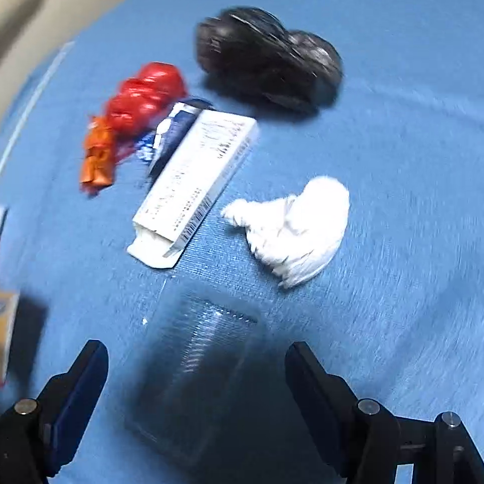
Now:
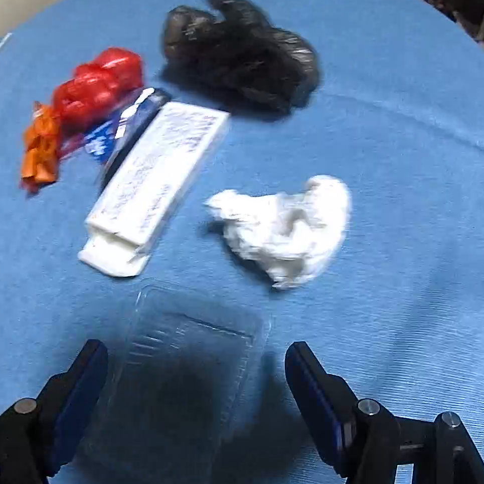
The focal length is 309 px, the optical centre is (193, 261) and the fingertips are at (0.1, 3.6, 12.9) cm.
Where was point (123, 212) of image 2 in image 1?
[160, 213]
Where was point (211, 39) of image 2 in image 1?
[235, 49]
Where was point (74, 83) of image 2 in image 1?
[120, 97]
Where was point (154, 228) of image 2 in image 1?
[184, 227]
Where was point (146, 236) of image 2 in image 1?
[178, 234]
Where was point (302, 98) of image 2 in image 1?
[325, 98]
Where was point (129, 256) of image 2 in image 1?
[164, 251]
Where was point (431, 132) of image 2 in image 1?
[463, 125]
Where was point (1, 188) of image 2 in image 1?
[66, 190]
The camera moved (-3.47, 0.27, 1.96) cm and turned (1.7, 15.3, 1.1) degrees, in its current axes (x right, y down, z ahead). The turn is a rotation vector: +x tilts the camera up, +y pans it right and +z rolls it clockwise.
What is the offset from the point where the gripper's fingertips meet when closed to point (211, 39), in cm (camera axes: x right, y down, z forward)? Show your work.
In image 1: (235, 49)
Lens distortion: large, but it mostly cancels out here
Without the rotation = (235, 49) rotated by (-1.7, -15.3, -1.1) degrees = (148, 62)
Parallax in x = 148 − 211 = -63 px
Pixels from centre = 148 − 193 = -45 px
Depth = (focal length × move right − pixels from centre × move ahead) / parallax = (309 × (-3.47) − (-45) × 1.96) / (-63) = (-1072.23 − (-88.2)) / (-63) = -984.03 / (-63) = 15.6 cm
Right of the camera ≈ 1.1 cm
Down from the camera ≈ -13.9 cm
Offset = (right, down, depth) − fingertips = (1.1, -13.9, 15.6) − (0.1, 3.6, 12.9) = (1.0, -17.5, 2.7) cm
Would the fingertips close on that exact spot? no
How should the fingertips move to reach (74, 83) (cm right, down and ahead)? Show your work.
In image 1: (120, 97)
Lens distortion: too large to triangulate
Depth ≈ 18.8 cm
Right of the camera ≈ -8.8 cm
Down from the camera ≈ -13.2 cm
Offset = (right, down, depth) − fingertips = (-8.8, -13.2, 18.8) − (0.1, 3.6, 12.9) = (-8.9, -16.8, 5.9) cm
Would the fingertips close on that exact spot? no
